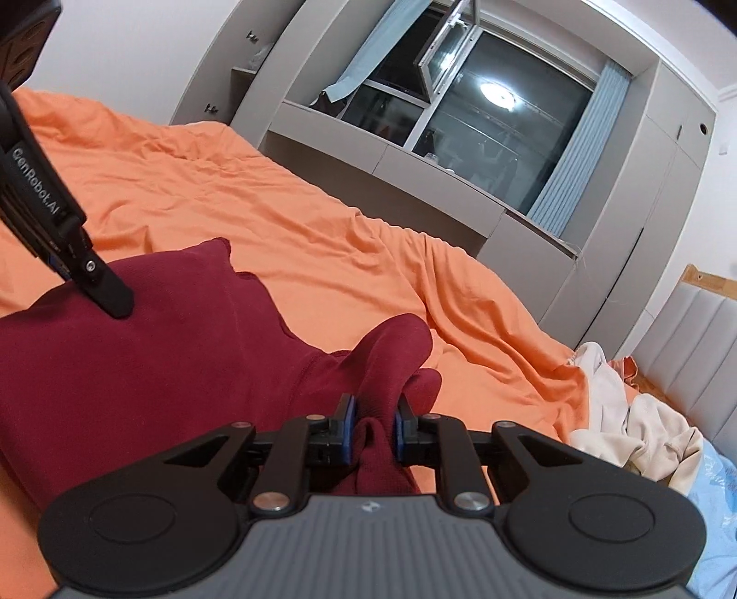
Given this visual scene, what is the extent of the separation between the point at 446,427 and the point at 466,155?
2666mm

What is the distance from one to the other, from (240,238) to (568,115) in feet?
9.023

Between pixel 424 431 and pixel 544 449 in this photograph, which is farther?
pixel 424 431

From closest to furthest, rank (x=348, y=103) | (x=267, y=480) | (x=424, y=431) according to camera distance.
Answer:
(x=267, y=480), (x=424, y=431), (x=348, y=103)

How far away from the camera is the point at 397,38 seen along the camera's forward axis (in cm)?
175.5

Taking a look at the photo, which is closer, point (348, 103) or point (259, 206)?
point (259, 206)

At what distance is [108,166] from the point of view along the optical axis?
0.550 metres

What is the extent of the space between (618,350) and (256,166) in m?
2.031

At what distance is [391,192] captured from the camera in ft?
5.882

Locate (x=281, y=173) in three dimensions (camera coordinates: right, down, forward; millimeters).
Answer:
(-322, -513, 1096)

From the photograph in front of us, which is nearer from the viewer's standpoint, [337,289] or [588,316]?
[337,289]

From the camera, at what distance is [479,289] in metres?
0.754

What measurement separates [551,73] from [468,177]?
121.8 cm

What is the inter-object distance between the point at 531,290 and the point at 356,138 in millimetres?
1210

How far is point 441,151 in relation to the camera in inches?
92.29

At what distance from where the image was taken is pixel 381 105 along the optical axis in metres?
2.222

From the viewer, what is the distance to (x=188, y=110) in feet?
5.245

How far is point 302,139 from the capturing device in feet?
5.522

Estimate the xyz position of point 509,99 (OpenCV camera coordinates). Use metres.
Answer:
(1.074, -1.726, 2.125)

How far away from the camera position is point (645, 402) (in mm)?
557

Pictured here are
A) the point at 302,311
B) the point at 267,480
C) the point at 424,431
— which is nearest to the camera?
the point at 267,480

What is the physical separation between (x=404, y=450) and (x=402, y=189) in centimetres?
171.5

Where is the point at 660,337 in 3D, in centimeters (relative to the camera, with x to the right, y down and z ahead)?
(113.6, 7.0, 99.6)
